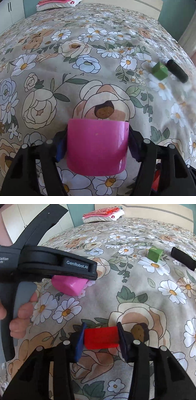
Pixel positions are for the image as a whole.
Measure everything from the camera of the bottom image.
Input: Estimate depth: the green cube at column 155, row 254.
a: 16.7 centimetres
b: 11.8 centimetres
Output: a
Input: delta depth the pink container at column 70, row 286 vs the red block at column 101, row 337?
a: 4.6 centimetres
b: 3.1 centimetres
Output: a
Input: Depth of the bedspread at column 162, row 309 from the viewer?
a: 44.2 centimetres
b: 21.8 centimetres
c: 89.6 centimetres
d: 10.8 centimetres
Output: d
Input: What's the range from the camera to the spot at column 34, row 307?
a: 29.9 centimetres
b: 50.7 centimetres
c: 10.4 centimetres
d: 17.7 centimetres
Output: d
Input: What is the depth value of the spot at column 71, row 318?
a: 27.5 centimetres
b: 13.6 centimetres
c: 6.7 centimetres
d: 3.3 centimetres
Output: b
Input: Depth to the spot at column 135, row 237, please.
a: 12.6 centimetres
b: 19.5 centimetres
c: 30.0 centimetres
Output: c
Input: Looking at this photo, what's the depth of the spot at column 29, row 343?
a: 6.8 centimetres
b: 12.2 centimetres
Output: b
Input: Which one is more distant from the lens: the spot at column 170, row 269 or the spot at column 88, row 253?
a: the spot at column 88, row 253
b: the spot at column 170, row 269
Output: a
